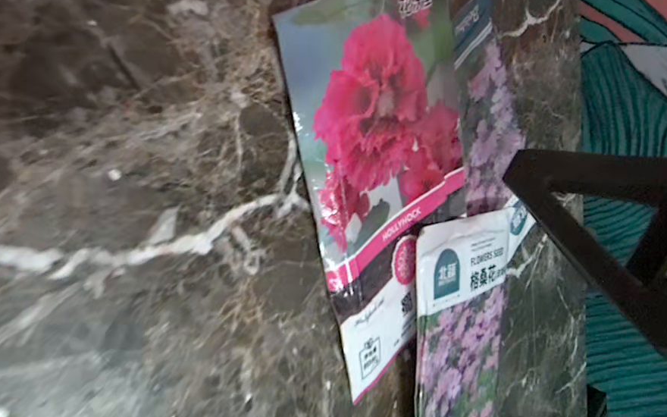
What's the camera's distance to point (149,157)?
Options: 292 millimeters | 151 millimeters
151 millimeters
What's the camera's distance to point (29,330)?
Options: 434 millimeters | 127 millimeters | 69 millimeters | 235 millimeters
127 millimeters
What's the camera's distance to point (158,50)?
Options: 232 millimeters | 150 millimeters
150 millimeters
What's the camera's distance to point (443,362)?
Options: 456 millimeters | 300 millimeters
300 millimeters
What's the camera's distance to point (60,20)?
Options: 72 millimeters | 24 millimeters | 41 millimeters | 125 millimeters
125 millimeters
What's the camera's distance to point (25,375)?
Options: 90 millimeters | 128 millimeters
128 millimeters
